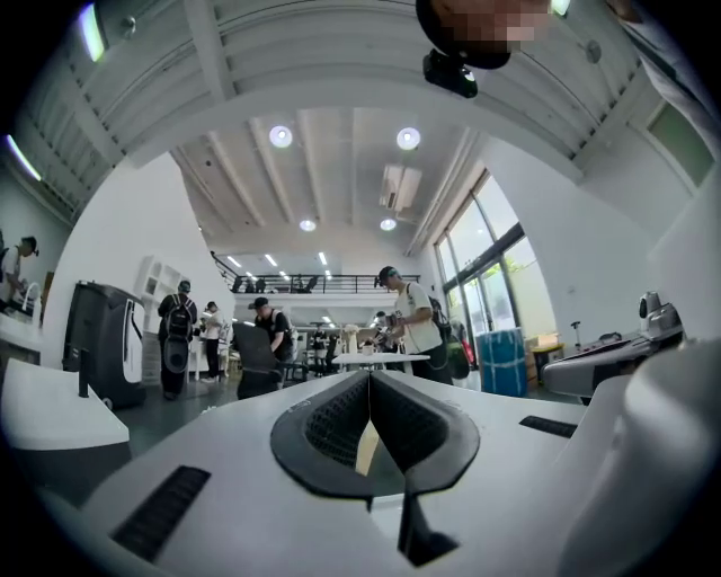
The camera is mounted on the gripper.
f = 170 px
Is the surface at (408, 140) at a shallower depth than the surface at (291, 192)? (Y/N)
Y
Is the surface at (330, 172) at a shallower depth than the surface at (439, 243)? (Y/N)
Y
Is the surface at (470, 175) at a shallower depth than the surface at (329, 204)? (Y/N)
Y
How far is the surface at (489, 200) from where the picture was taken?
10.1 feet
